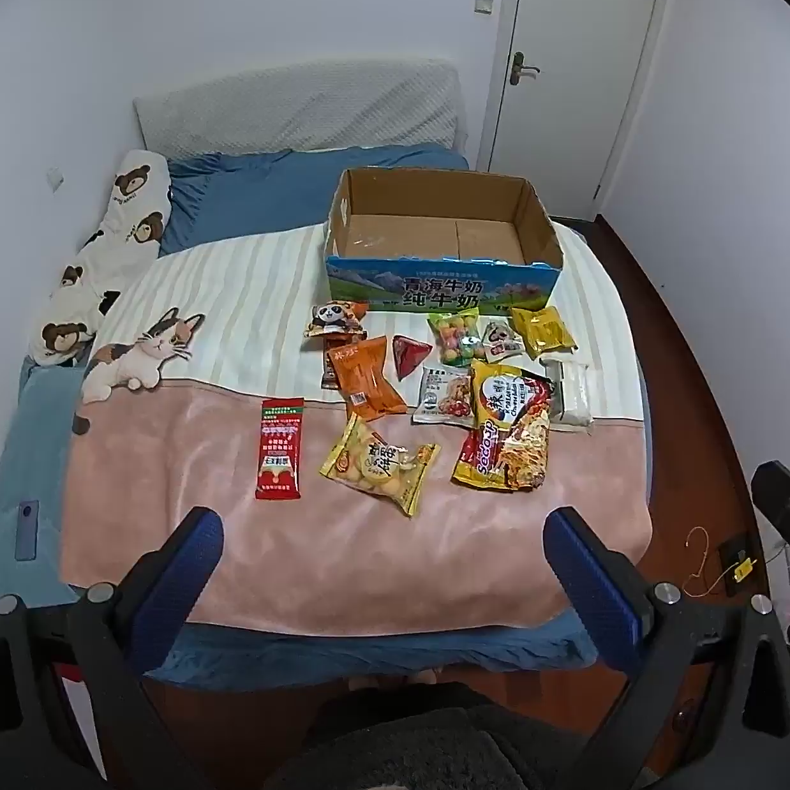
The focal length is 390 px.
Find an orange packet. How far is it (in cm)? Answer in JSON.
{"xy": [358, 365], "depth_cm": 51.0}
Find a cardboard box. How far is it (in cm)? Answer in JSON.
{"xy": [415, 238], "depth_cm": 64.1}
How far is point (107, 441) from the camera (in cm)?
44.9
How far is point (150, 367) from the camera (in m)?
0.493
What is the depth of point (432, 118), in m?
1.312
